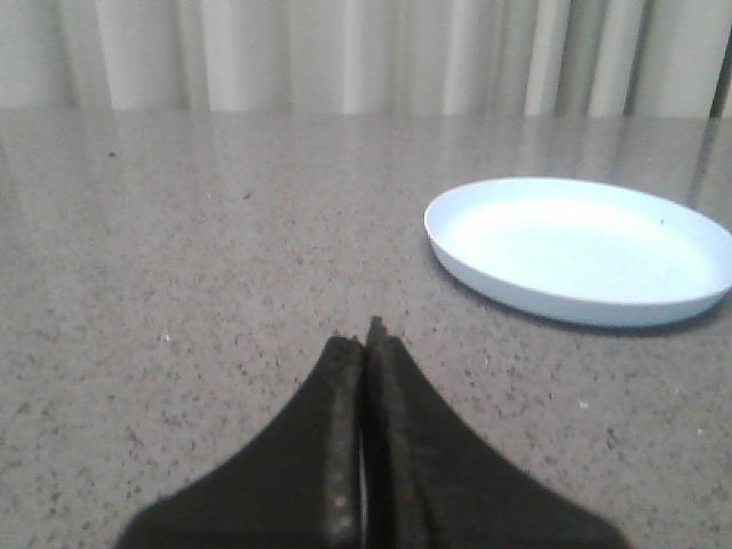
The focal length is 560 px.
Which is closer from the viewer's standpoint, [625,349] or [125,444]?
[125,444]

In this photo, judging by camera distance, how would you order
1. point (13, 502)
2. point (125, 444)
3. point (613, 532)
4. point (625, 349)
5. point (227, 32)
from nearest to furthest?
1. point (613, 532)
2. point (13, 502)
3. point (125, 444)
4. point (625, 349)
5. point (227, 32)

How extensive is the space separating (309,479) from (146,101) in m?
0.753

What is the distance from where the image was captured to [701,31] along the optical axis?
706 millimetres

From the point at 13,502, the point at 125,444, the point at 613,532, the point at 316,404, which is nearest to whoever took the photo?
the point at 613,532

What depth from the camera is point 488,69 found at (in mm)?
728

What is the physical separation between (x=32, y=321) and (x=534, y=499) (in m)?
0.286

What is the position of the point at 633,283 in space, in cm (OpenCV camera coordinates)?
(15.5, 2.0, 32.8)

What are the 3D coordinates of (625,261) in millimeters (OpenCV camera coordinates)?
(161, 8, 353)

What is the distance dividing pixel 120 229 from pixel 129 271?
0.229 ft

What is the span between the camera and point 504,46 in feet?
2.356

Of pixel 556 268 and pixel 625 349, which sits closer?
pixel 625 349

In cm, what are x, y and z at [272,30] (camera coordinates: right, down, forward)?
(-11.7, -27.2, 70.2)

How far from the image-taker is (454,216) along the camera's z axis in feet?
1.293

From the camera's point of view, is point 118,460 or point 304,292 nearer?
point 118,460

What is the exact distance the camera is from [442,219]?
0.383 metres

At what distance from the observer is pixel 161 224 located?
394 mm

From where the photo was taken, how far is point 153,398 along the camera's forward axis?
23.1cm

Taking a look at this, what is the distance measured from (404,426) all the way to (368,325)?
0.663ft

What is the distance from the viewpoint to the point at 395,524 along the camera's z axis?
0.240 feet

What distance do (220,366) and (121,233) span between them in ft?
0.572

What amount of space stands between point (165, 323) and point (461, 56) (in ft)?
1.819

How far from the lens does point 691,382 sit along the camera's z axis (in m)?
0.246
